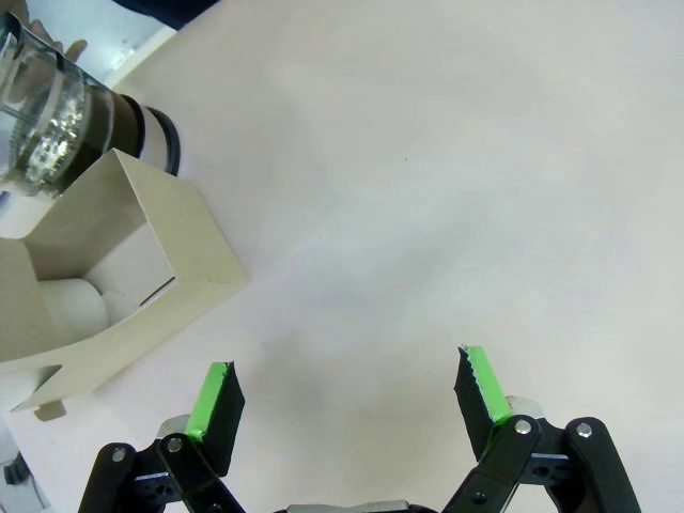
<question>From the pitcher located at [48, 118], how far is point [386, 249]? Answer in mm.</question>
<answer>About 219 mm, straight-line.</answer>
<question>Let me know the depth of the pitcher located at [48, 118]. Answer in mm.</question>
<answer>It's roughly 158 mm from the lens.</answer>
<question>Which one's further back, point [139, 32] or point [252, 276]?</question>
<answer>Point [139, 32], it's more distant.</answer>
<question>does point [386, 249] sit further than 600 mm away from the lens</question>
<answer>No</answer>
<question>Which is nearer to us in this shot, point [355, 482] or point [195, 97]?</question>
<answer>That would be point [355, 482].</answer>
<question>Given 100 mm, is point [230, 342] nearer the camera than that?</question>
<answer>No</answer>
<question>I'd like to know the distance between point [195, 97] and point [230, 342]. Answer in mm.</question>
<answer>That's roughly 190 mm.</answer>
